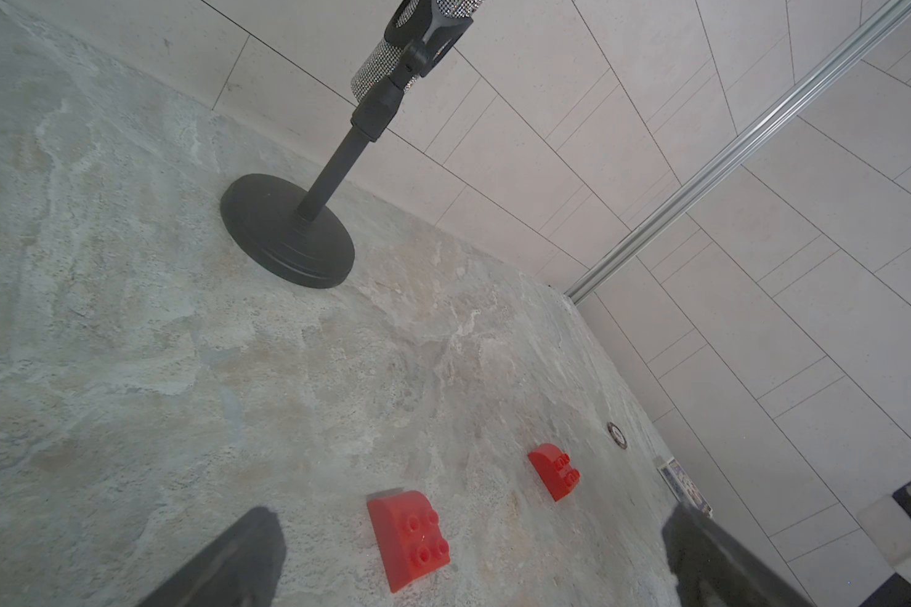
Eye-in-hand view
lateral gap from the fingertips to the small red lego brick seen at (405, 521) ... Left by 4.1 cm
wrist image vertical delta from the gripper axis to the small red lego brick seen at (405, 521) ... Down by 12.7 cm
